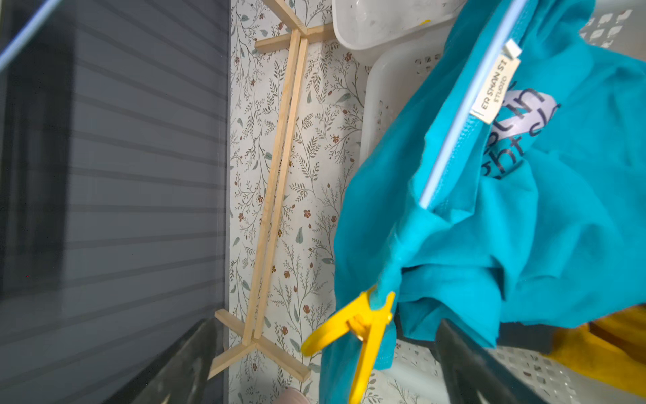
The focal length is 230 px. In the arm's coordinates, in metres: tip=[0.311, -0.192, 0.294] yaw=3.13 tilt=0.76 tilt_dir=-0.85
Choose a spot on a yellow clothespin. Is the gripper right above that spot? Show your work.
Yellow clothespin: at (366, 322)
Spot straight below the gripper: (338, 318)
Offset right in the image ≈ 0.012 m
Offset up in the image ≈ -0.002 m
Image right, in the arm's axes = (cos(yaw), sin(yaw)) = (cos(3.13), sin(3.13)) = (-1.000, 0.012)
Image up, in the arm's axes = (-sin(yaw), cos(yaw)) = (-0.012, -1.000)
Move = offset right × image right + offset up × image up = 0.012 × (-1.000, 0.012) + (-0.002) × (-0.012, -1.000) = (-0.012, 0.002) m
Goal = tip + move = (0.311, -0.192) + (-0.012, 0.002) = (0.299, -0.190) m
Length of the move = √((-0.012)² + 0.002²) = 0.012 m
Lined up (within 0.02 m)? 0.012 < 0.02, so yes
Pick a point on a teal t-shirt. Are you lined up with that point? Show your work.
Teal t-shirt: at (523, 244)
Spot straight below the gripper: (338, 318)
Offset right in the image ≈ 0.079 m
Offset up in the image ≈ 0.030 m
Image right, in the arm's axes = (cos(yaw), sin(yaw)) = (cos(3.13), sin(3.13)) = (-1.000, 0.012)
Image up, in the arm's axes = (-sin(yaw), cos(yaw)) = (-0.012, -1.000)
Move = offset right × image right + offset up × image up = 0.079 × (-1.000, 0.012) + 0.030 × (-0.012, -1.000) = (-0.079, -0.029) m
Goal = tip + move = (0.311, -0.192) + (-0.079, -0.029) = (0.232, -0.221) m
Length of the move = √((-0.079)² + (-0.029)²) = 0.084 m
Lined up (within 0.02 m)? 0.084 ≥ 0.02, so no
